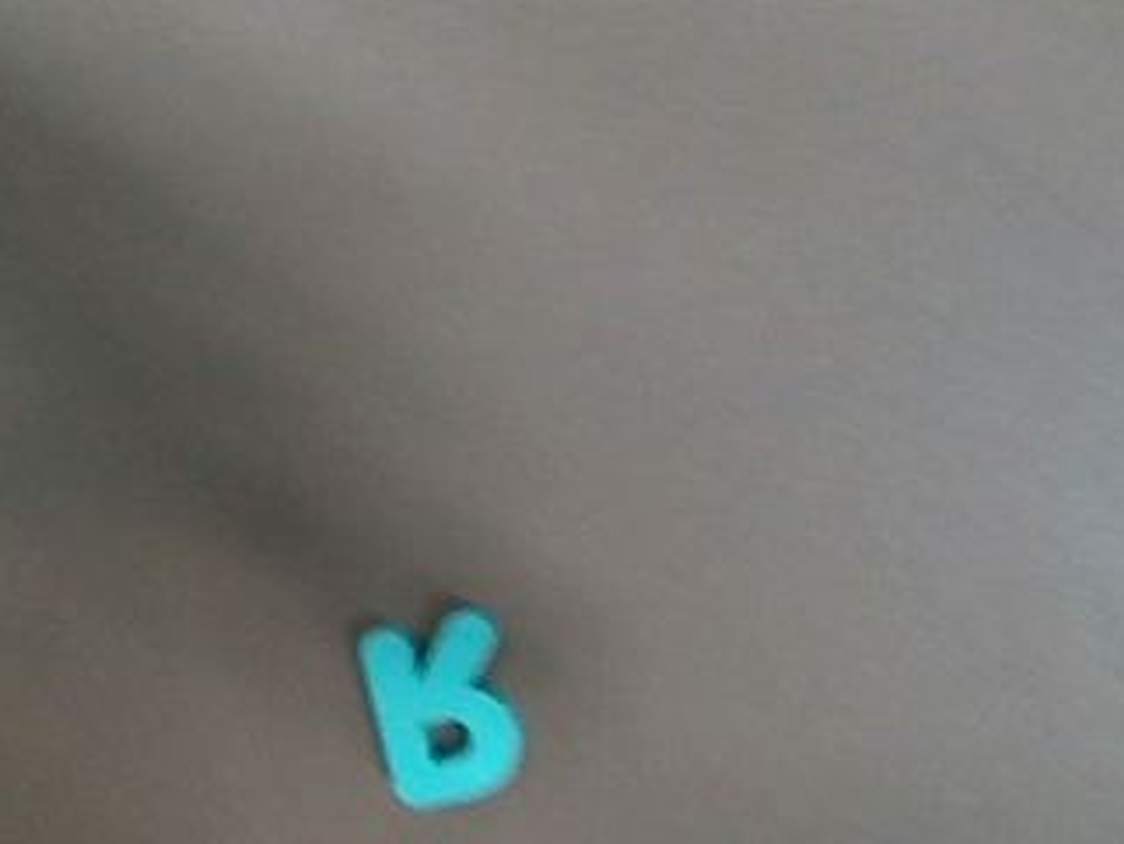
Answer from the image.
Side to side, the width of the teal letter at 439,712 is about 1.0 inches.
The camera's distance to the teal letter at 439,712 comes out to 10.0 inches.
